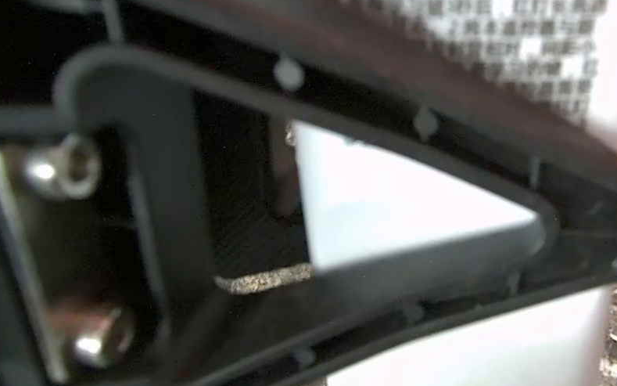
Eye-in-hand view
Tell me how far into the scene the point at (545, 9) sits, measured from the camera. No need to be exact.
6cm
Tell me how far into the scene the point at (543, 378) sits, measured from the camera. No need to be exact.
8cm
Tell me how far into the scene the point at (486, 322) sits, measured from the camera. No need to be exact.
8cm
Tell me how far into the scene the point at (503, 337) sits, measured from the camera. No need to be exact.
8cm
Tell me how far into the scene the point at (400, 206) sits, measured from the camera. No need to be exact.
7cm
Tell me how far into the scene the point at (605, 90) sits, measured from the camera. No need to be exact.
6cm
Now find how far the point at (486, 322) is from the point at (605, 90). No need to be exact.
4cm
How far back from the lens is the point at (413, 211)? No need to be exact.
7cm
